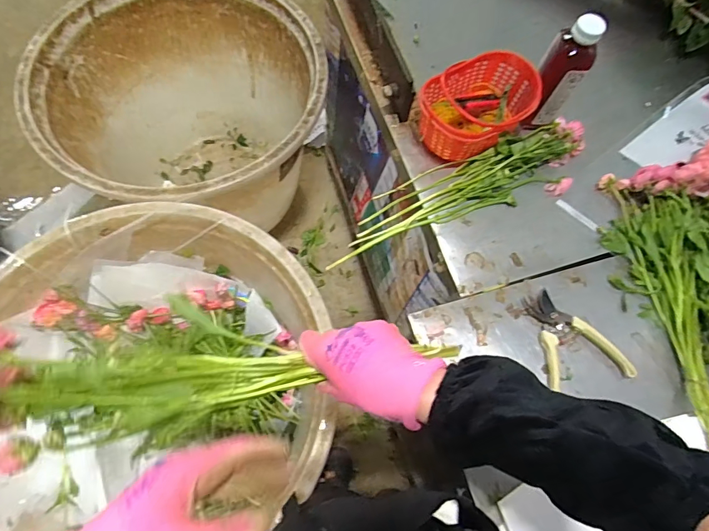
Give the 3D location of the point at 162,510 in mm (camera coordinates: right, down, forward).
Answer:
(-118, 150, 267)

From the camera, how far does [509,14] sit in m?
0.95

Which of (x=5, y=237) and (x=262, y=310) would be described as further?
(x=5, y=237)

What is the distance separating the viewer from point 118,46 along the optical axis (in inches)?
51.55

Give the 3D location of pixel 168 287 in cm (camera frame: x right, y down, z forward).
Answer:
(-47.2, 5.7, 110.4)

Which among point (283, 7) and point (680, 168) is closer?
point (680, 168)

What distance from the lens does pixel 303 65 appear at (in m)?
1.27

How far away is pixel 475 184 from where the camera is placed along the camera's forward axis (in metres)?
0.74

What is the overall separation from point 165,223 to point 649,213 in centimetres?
95.0

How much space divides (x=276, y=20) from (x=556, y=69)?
878 mm

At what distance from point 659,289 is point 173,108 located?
1577 millimetres

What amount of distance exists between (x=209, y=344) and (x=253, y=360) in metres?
0.77

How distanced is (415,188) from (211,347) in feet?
2.23

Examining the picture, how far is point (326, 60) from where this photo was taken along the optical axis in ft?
3.75

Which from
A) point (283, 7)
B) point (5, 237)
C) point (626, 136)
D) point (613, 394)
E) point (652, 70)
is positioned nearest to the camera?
point (613, 394)

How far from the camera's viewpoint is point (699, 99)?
879mm

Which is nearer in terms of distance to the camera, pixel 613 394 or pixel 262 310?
pixel 613 394

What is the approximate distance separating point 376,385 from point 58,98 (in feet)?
4.09

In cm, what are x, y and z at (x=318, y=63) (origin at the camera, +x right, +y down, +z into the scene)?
(-9.7, -53.5, 115.3)

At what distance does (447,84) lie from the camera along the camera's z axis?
2.550 feet

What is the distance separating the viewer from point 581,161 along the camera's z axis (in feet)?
2.69

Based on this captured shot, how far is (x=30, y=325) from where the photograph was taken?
36.11 inches

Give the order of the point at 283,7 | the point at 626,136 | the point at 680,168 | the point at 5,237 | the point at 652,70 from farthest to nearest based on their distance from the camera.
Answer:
the point at 5,237 → the point at 283,7 → the point at 652,70 → the point at 626,136 → the point at 680,168
